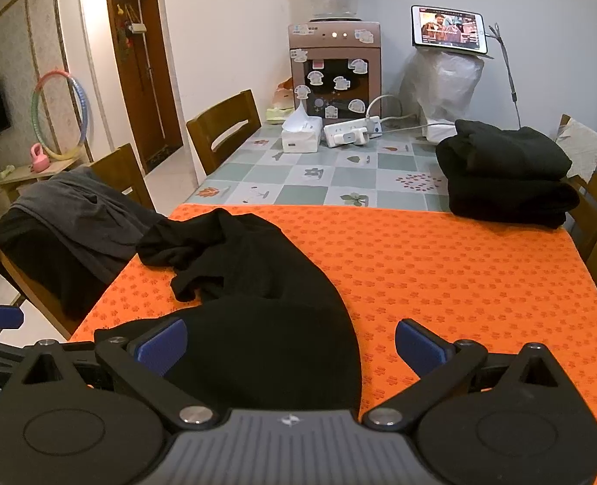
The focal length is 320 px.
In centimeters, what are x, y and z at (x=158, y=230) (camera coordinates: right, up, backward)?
(-22.6, 2.0, -49.5)

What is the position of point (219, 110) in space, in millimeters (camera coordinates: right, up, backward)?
(-253, 429, -976)

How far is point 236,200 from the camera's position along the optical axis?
0.654 meters

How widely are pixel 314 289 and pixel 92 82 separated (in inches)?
112.37

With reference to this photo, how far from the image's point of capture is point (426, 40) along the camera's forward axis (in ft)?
2.270

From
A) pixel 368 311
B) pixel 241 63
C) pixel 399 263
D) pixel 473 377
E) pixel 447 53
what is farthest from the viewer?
pixel 241 63

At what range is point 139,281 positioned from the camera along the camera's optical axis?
0.468 meters

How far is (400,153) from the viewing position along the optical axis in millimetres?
809

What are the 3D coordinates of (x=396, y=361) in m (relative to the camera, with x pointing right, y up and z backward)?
(0.109, -0.132, -0.333)

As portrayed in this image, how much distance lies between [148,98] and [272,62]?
262.8 centimetres

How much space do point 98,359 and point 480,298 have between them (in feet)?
1.438

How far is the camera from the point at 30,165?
104.12 inches

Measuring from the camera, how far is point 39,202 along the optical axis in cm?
48.3

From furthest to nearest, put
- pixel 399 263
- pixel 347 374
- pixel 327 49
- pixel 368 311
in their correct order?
pixel 327 49 > pixel 399 263 > pixel 368 311 > pixel 347 374

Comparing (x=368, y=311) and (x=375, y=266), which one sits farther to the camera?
(x=375, y=266)

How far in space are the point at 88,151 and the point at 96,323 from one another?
288.4 centimetres

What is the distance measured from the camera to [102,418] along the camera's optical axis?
0.156 ft

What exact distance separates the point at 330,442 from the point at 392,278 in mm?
409

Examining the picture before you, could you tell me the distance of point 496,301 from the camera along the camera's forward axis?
0.382 metres

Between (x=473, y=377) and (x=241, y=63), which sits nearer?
(x=473, y=377)

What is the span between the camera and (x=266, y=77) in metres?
1.145

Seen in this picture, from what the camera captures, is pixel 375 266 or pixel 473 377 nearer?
pixel 473 377

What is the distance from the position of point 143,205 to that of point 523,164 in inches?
33.05
